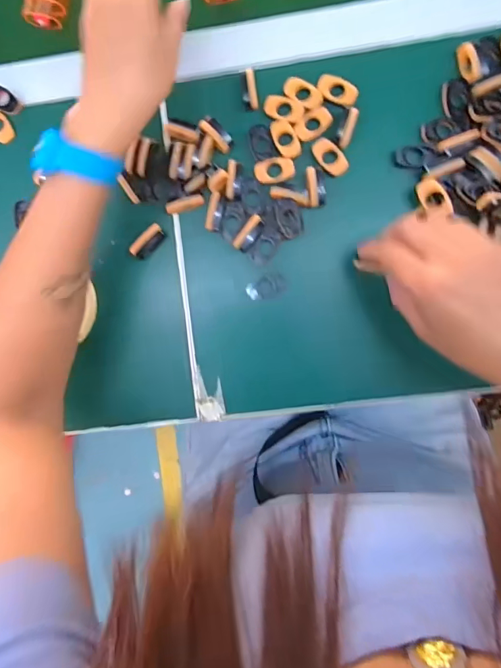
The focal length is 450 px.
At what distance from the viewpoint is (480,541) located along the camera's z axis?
0.861 feet

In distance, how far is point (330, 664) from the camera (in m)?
0.217

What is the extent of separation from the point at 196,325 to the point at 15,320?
0.724 feet

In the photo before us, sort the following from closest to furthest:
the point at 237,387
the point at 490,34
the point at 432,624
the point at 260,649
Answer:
the point at 260,649
the point at 432,624
the point at 490,34
the point at 237,387

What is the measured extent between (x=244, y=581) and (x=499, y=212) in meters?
0.317

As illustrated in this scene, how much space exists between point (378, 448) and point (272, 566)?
0.800 ft

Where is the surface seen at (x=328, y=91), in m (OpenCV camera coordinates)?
(0.066, -0.207, 0.361)

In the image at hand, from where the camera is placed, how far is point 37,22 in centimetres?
35.6

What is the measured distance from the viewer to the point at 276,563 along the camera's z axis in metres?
0.253

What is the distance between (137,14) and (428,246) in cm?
24.2

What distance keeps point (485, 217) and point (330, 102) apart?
153 mm

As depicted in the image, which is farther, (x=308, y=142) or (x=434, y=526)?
(x=308, y=142)

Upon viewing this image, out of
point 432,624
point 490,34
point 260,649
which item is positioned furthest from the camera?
point 490,34

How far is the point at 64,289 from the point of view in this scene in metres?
0.280

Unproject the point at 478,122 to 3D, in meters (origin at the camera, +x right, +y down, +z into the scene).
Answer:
(0.180, -0.170, 0.352)

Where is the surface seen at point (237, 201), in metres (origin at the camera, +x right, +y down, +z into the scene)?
(-0.011, -0.114, 0.364)

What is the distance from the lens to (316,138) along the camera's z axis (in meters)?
0.361

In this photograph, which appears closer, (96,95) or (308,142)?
(96,95)

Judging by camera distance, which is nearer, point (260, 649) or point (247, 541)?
point (260, 649)

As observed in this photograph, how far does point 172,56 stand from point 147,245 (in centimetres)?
14.8

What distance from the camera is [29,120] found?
371 mm

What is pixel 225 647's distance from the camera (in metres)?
0.216

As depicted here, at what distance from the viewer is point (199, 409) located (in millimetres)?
386
